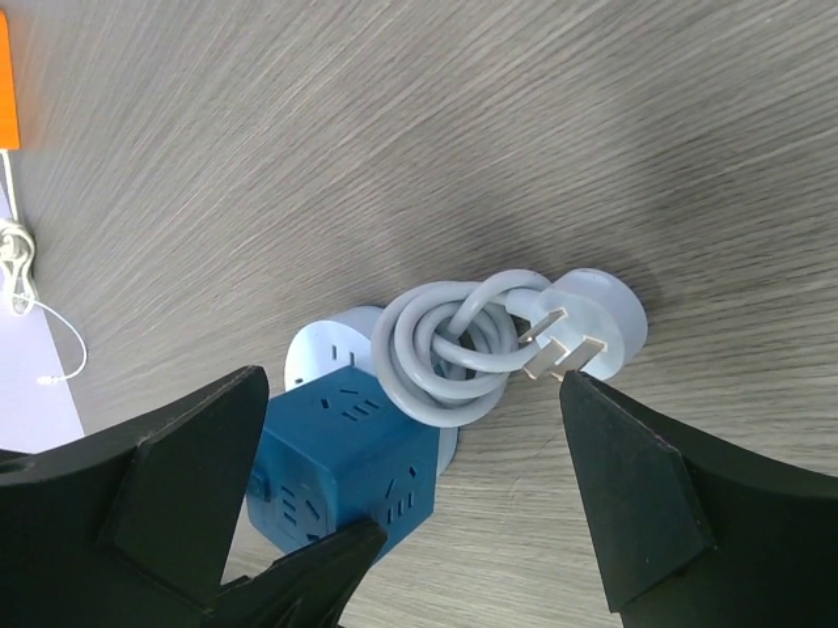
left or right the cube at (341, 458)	left
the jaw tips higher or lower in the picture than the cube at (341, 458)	higher
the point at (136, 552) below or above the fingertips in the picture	below
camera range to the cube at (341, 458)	0.179 m
